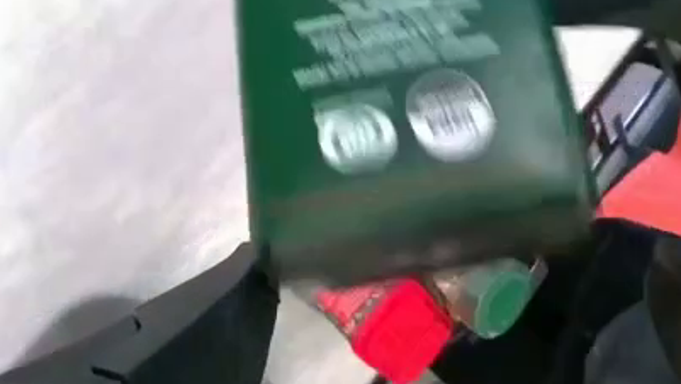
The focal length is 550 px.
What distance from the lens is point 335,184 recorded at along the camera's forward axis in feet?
0.301

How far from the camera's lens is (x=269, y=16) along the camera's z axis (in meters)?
0.100

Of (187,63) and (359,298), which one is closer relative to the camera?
(187,63)

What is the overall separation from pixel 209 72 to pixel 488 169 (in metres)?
0.198

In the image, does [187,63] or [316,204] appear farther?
[187,63]

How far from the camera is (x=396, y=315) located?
28.0 centimetres

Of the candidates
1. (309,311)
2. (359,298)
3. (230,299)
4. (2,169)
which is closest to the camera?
(230,299)

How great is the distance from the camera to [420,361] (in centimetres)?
28.6

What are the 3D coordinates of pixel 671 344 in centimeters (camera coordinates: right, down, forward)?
(5.8, 2.7, 9.0)

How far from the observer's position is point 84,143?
9.63 inches

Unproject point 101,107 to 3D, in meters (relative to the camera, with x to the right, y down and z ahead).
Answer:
(-0.099, -0.035, 0.243)

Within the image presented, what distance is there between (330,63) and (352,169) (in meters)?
0.019

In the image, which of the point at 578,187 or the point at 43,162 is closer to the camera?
the point at 578,187

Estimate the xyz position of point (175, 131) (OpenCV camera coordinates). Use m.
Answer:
(-0.075, -0.028, 0.264)

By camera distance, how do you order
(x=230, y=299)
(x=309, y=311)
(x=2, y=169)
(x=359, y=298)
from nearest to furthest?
(x=230, y=299)
(x=2, y=169)
(x=359, y=298)
(x=309, y=311)

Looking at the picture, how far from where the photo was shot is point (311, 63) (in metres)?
0.097

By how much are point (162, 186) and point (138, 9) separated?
81mm

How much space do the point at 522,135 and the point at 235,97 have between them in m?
0.205

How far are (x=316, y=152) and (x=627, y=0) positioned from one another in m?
0.081

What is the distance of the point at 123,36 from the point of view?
0.773ft

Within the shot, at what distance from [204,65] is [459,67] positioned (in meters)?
0.189

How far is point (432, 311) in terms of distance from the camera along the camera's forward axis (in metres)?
0.285

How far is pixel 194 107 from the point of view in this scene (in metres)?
0.265
